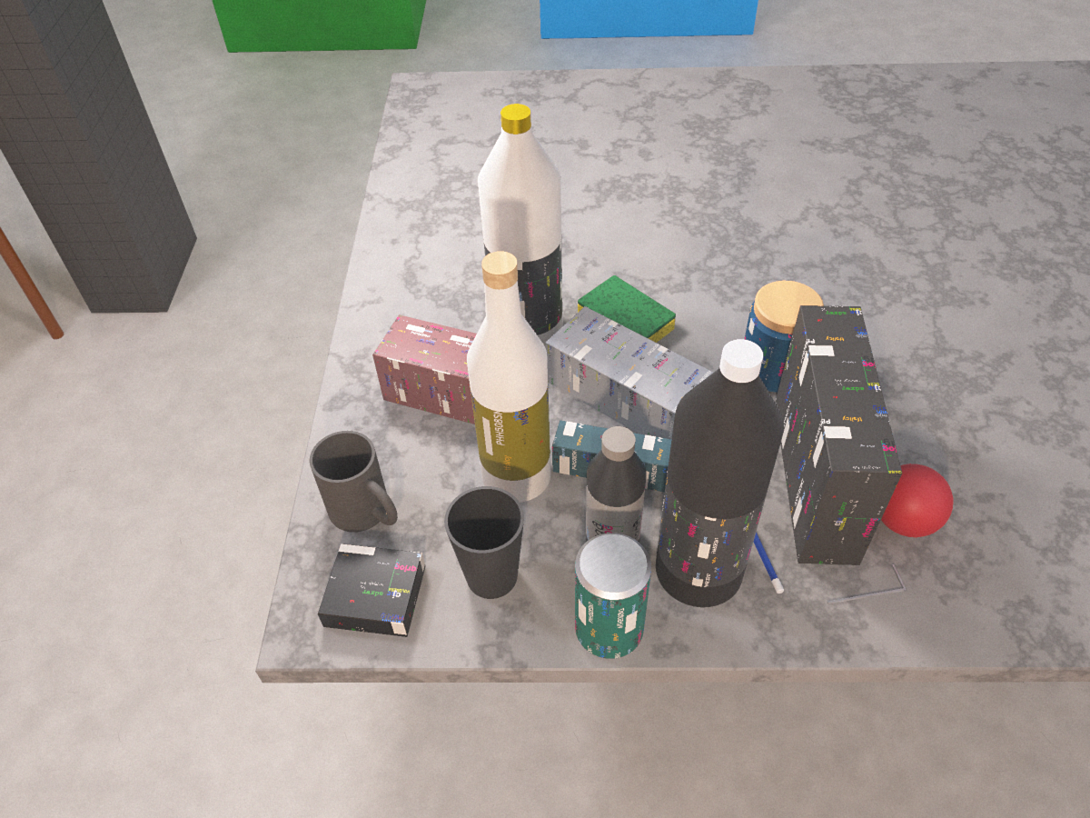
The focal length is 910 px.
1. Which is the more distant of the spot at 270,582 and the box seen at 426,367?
The more distant is the spot at 270,582.
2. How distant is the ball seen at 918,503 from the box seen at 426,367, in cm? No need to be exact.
It comes to 53 cm.
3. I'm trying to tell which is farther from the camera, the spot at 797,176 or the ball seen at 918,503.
The farther one is the spot at 797,176.
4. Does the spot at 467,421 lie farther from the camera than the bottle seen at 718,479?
yes
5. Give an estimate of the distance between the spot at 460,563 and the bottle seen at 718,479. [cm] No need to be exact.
Estimated: 27 cm.
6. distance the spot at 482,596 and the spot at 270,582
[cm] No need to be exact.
About 88 cm.
